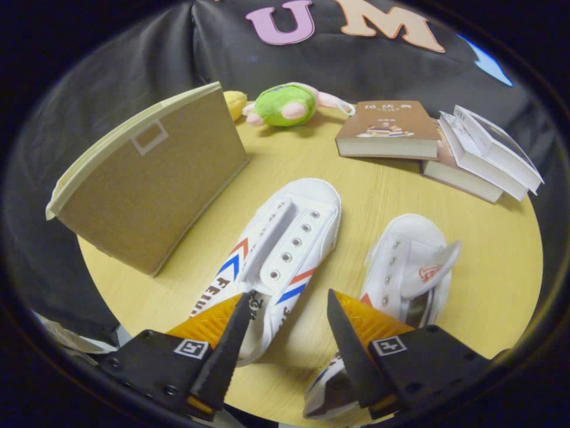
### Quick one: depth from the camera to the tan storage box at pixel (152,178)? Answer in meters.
Roughly 0.183 m

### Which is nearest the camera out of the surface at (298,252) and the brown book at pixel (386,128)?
The surface at (298,252)

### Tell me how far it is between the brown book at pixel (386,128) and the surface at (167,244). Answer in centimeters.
Roughly 40.2 cm

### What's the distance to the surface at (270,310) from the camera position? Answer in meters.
Roughly 0.131 m

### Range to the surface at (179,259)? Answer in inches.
Roughly 9.7 in

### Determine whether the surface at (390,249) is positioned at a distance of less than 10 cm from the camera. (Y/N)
N

